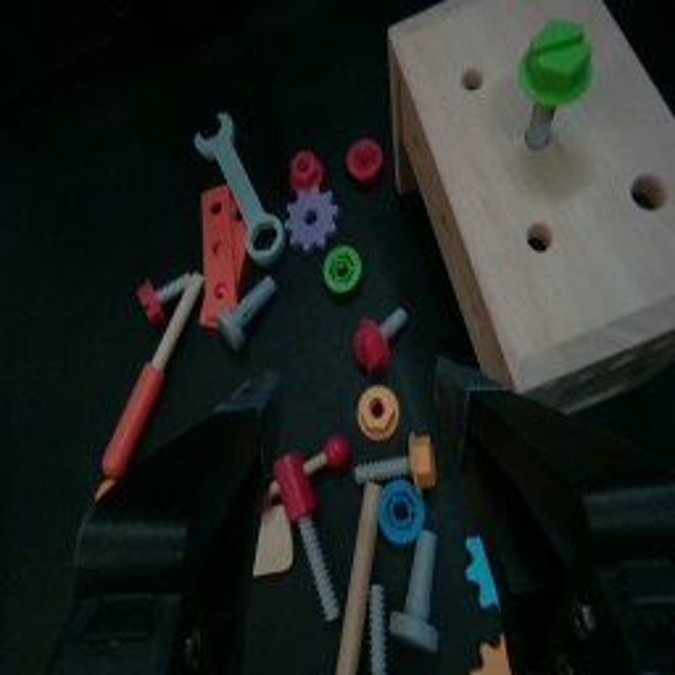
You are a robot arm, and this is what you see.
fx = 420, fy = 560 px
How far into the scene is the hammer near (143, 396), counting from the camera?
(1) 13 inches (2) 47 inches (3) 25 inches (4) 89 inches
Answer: 1
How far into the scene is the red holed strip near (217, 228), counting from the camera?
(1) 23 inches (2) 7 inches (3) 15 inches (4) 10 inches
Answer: 3
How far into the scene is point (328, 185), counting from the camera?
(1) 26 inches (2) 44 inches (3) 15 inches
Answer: 3
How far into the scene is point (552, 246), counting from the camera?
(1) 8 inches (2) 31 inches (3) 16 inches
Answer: 1
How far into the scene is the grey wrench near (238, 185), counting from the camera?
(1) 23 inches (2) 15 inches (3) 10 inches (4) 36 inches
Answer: 2
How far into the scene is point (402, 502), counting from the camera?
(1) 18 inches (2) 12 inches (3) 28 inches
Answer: 2
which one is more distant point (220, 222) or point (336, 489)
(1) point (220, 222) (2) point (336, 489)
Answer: 1
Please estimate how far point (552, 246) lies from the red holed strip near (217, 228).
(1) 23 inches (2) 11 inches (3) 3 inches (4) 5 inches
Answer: 2
